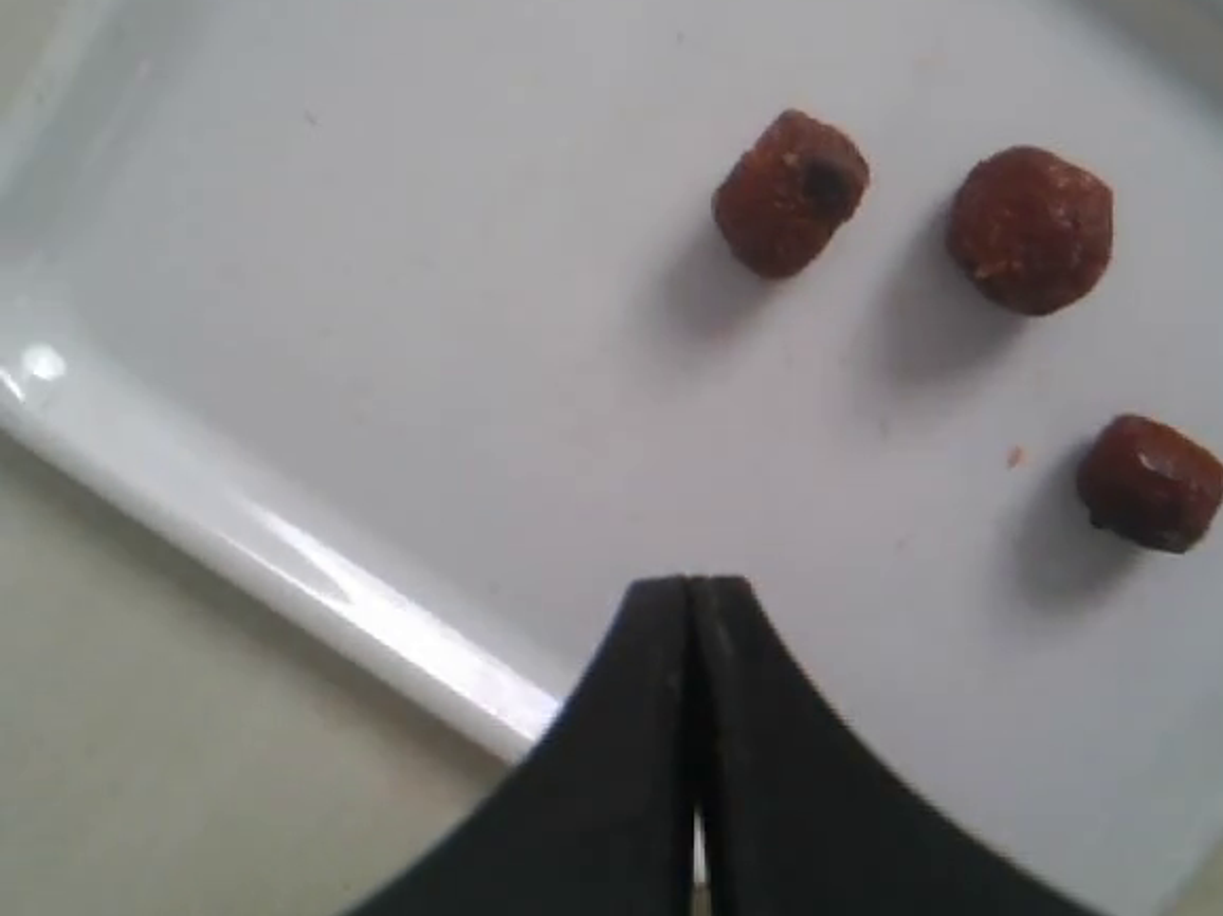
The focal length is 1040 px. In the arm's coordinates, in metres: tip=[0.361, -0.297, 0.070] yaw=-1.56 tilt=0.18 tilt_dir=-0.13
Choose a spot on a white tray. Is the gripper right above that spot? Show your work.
White tray: pixel (377, 307)
Going straight down, the gripper lands at: (670, 466)
Offset right in the picture ≈ -0.055 m
Offset up in the picture ≈ 0.031 m
Picture right, in the arm's axes = (cos(yaw), sin(yaw)) = (cos(-1.56), sin(-1.56)) = (0.011, -1.000)
Picture up, in the arm's axes = (-sin(yaw), cos(yaw)) = (1.000, 0.011)
Move = offset right × picture right + offset up × picture up = -0.055 × (0.011, -1.000) + 0.031 × (1.000, 0.011) = (0.030, 0.055) m
New position = tip + move = (0.361, -0.297) + (0.030, 0.055) = (0.391, -0.242) m
Length of the move = √(0.030² + 0.055²) = 0.063 m
Lined up (within 0.02 m)? 0.063 ≥ 0.02, so no
